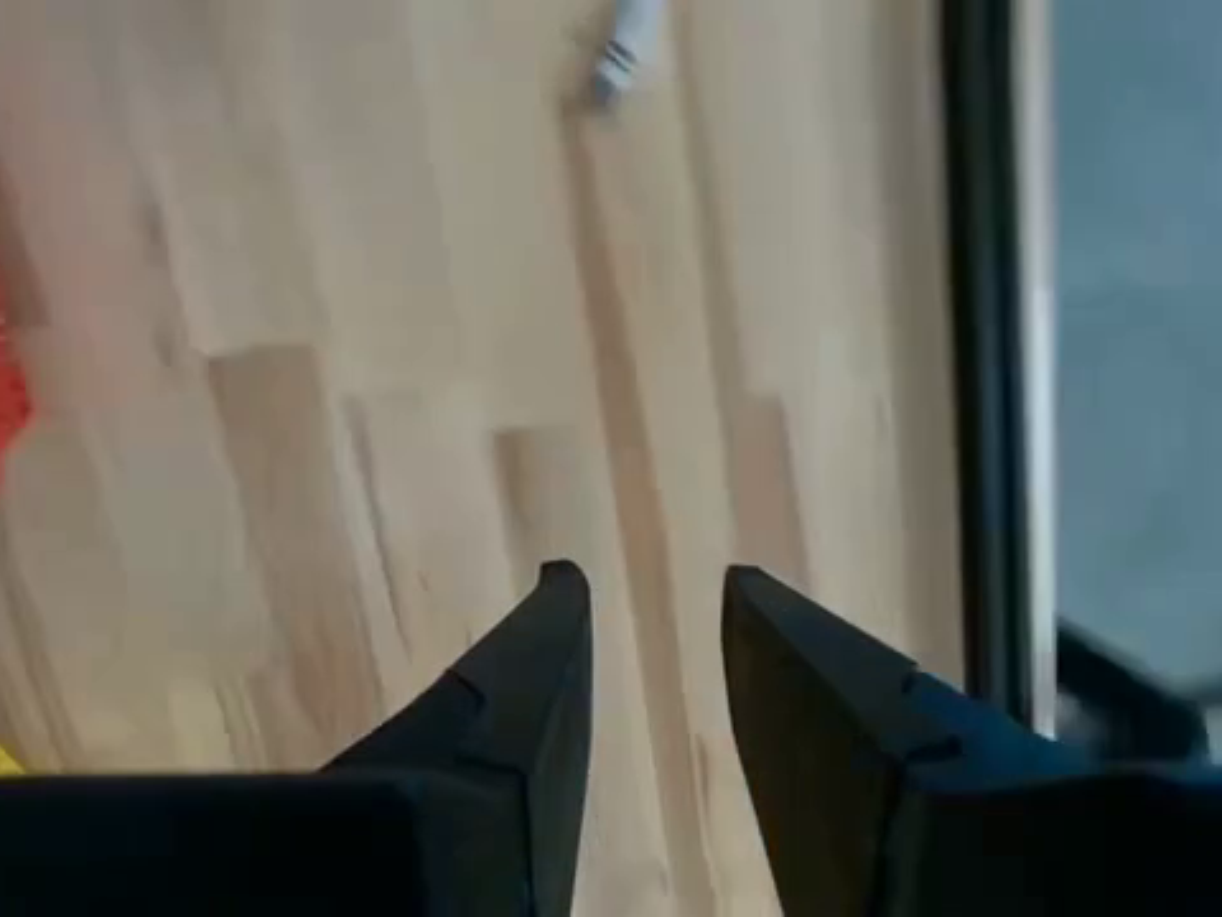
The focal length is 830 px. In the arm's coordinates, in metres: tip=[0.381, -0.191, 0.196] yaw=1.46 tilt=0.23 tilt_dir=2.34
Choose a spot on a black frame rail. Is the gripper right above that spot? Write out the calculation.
Black frame rail: at (983, 306)
Going straight down, the gripper lands at: (542, 411)
Error right in the image ~ 0.165 m
Error up in the image ~ 0.037 m
Image right, in the arm's axes = (cos(yaw), sin(yaw)) = (cos(1.46), sin(1.46)) = (0.111, 0.994)
Image up, in the arm's axes = (-sin(yaw), cos(yaw)) = (-0.994, 0.111)
Move = error right * image right + error up * image up = 0.165 * (0.111, 0.994) + 0.037 * (-0.994, 0.111) = (-0.018, 0.168) m
New position = tip + move = (0.381, -0.191) + (-0.018, 0.168) = (0.363, -0.023) m
Distance to move = sqrt((-0.018)**2 + 0.168**2) = 0.169 m
Lined up (within 0.02 m)? 0.169 >= 0.02, so no
